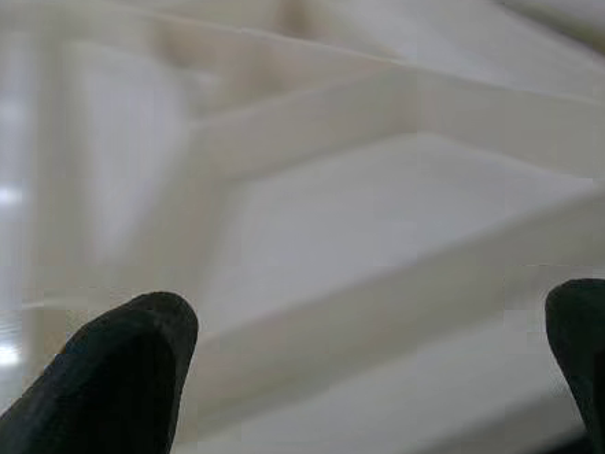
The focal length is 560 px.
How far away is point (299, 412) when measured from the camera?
13.3 cm

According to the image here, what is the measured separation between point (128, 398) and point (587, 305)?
0.071 m

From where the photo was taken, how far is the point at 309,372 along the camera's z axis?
14.1 centimetres

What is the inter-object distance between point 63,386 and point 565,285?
8.1 centimetres

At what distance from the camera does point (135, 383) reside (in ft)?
0.254

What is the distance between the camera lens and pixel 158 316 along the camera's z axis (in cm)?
8.9

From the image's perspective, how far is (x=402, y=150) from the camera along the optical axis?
25.8cm

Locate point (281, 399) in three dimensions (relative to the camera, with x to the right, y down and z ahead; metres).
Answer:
(-0.005, 0.042, 0.136)

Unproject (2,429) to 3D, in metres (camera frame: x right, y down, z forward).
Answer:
(-0.034, 0.023, 0.064)

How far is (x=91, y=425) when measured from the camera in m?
0.067

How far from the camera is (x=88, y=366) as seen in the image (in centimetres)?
7.0

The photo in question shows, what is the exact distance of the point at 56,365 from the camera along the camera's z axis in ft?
0.238

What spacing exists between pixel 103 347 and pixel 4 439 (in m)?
0.016

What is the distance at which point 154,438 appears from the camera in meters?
0.080

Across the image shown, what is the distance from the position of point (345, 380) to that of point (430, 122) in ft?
0.520

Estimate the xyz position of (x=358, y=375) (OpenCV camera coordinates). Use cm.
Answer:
(1.4, 3.8, 14.1)
